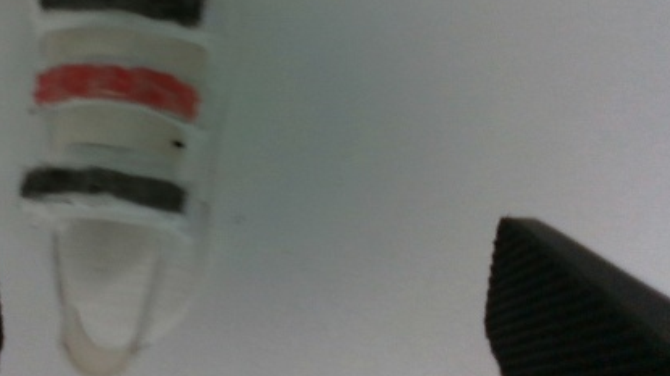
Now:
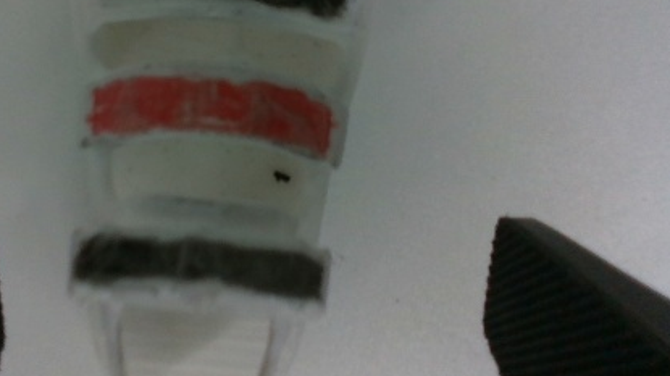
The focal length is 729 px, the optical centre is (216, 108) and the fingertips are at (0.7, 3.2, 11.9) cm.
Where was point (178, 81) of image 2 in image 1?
[88, 67]
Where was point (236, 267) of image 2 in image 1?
[123, 186]
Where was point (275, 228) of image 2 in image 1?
[153, 166]
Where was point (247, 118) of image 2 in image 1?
[133, 91]
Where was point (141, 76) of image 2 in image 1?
[65, 64]
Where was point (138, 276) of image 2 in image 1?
[59, 193]
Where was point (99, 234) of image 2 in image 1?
[37, 168]
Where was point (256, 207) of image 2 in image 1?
[141, 152]
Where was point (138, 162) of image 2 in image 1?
[66, 123]
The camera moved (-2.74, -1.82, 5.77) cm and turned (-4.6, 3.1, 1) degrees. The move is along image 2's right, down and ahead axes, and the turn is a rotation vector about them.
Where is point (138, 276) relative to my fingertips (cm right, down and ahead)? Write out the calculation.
Same point in image 1: (59, 193)
Lens distortion: small
With the camera's turn undone = (59, 193) rotated by (4.6, -3.1, -1) degrees = (19, 138)
Disparity in y = 138 - 276 = -138 px
Pixels from centre = 138 - 108 = 30 px
Depth = (focal length · move down - pixels from centre · move ahead) / disparity = (729 · (-1.82) - 30 · 5.77) / (-138) = (-1326.78 - 173.1) / (-138) = -1499.88 / (-138) = 10.9 cm
Right of the camera = (x - centre x) · depth / focal length = (138 - 216) · 10.9 / 729 = -1.2 cm
Down from the camera = (y - centre y) · depth / focal length = (276 - 108) · 10.9 / 729 = 2.5 cm
From the fingertips = (right, down, depth) - fingertips = (-1.2, 2.5, 10.9) - (0.7, 3.2, 11.9) = (-1.9, -0.7, -1.0) cm
Is that point where the fingertips would close? yes
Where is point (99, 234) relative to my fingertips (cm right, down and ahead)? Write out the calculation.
Same point in image 1: (37, 168)
Lens distortion: small
With the camera's turn undone = (37, 168) rotated by (4.6, -3.1, -1) degrees = (-4, 113)
Disparity in y = 113 - 234 = -121 px
Pixels from centre = 113 - 108 = 5 px
Depth = (focal length · move down - pixels from centre · move ahead) / disparity = (729 · (-1.82) - 5 · 5.77) / (-121) = (-1326.78 - 28.85) / (-121) = -1355.63 / (-121) = 11.2 cm
Right of the camera = (x - centre x) · depth / focal length = (99 - 216) · 11.2 / 729 = -1.8 cm
Down from the camera = (y - centre y) · depth / focal length = (234 - 108) · 11.2 / 729 = 1.9 cm
From the fingertips = (right, down, depth) - fingertips = (-1.8, 1.9, 11.2) - (0.7, 3.2, 11.9) = (-2.5, -1.3, -0.7) cm
Is that point where the fingertips would close? maybe
